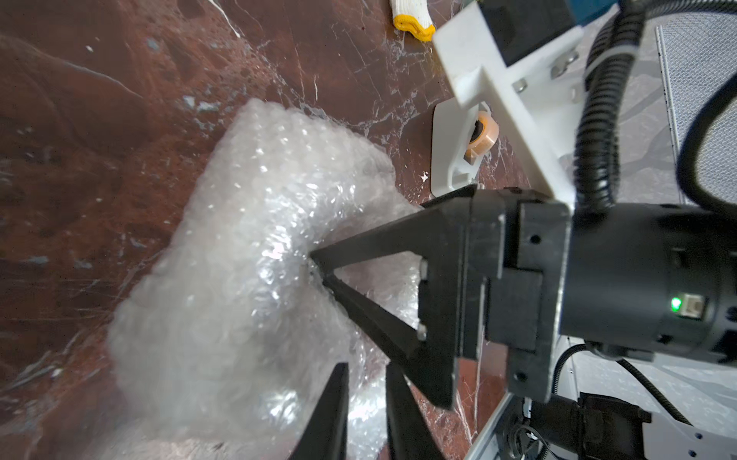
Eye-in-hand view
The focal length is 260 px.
Find the left/right offset of the bubble wrap located at x=231, y=332 relative to the tips of the gripper. (in cm)
=> left 4.6 cm
My hand camera: how far up or down to the bubble wrap located at x=231, y=332 from my aim in cm?
=> up 1.8 cm
